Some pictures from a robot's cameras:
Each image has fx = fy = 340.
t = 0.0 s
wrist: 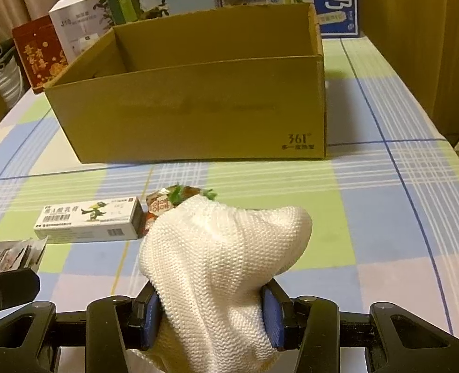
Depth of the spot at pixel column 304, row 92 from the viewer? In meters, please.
around 0.343 meters
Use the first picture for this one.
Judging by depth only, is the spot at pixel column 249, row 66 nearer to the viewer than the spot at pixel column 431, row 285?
nope
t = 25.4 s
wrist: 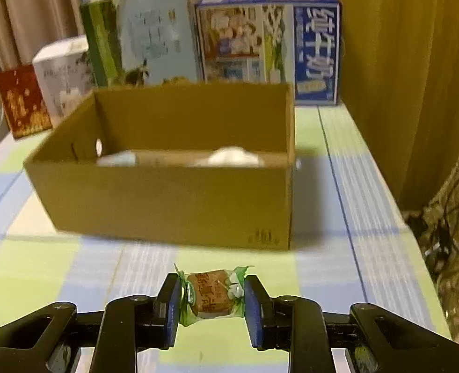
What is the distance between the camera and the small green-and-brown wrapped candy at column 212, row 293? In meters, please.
around 0.133 meters
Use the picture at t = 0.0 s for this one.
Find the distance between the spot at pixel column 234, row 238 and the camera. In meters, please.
around 0.120 meters
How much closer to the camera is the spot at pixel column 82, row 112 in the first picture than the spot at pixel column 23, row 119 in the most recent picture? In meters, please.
0.288 meters
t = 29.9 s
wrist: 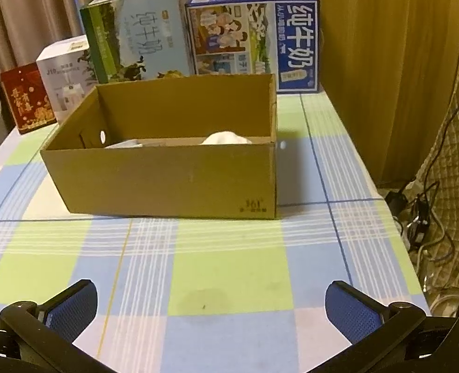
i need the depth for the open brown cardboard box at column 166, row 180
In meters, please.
around 0.465 meters
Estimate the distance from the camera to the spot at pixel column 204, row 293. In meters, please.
around 0.413 meters
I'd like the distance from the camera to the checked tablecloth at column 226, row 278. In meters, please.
around 0.429 meters
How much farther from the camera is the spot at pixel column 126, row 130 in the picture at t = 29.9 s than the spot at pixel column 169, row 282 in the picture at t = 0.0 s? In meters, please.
0.555 meters
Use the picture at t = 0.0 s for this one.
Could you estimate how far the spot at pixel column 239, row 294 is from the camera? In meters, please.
around 0.119 meters
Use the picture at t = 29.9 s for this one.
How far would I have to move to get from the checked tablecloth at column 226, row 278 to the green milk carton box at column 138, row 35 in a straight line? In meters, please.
around 0.514 meters
